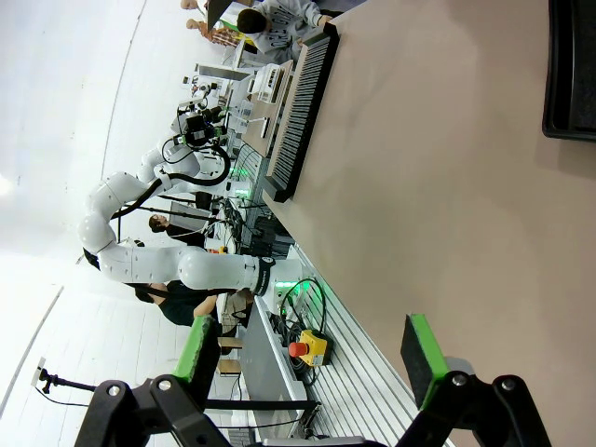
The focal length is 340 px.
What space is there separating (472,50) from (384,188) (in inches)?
9.48

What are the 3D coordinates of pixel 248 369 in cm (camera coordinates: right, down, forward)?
(-21.2, 57.7, 130.0)

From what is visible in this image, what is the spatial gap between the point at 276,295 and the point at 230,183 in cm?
125.8

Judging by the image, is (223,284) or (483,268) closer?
(483,268)

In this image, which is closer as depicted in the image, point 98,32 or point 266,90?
point 266,90

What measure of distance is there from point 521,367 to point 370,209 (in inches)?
13.29

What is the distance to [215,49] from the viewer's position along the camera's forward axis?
422.2cm

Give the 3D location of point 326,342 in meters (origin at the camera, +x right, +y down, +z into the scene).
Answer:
(0.069, 0.286, 0.823)

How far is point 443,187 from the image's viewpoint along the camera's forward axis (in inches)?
14.59

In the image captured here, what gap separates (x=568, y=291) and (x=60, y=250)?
215.90 inches

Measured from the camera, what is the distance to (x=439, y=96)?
39.4 cm

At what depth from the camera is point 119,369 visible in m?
2.70

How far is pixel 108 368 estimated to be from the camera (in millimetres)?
2642

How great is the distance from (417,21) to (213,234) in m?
2.71

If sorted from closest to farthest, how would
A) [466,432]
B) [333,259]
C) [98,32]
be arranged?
1. [466,432]
2. [333,259]
3. [98,32]

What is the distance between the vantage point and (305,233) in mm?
753

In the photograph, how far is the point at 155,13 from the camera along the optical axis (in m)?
3.71

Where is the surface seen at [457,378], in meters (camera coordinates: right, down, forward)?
(0.051, 0.048, 0.092)

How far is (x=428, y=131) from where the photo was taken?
409 mm

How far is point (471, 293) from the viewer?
30.6cm

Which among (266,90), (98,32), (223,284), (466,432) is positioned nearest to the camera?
(466,432)

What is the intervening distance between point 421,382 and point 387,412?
0.59 metres

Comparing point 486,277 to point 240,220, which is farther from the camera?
point 240,220
